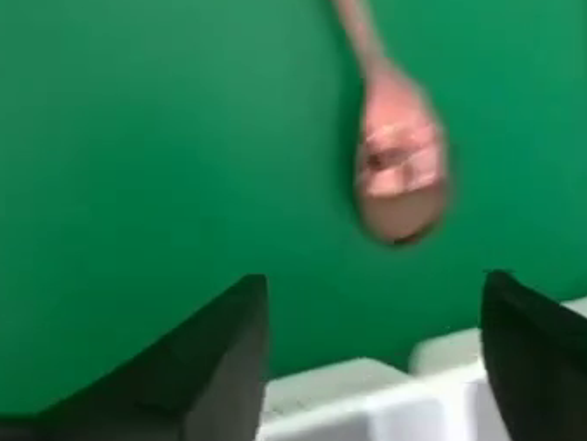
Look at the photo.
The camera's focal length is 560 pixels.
left/right distance from the fingertips to the copper spoon
Measure in centimetres. Number only. Count right as positive. Answer: 1.9
Give the depth of the copper spoon relative to the camera. Measure in centimetres. Number only. Answer: 19.1
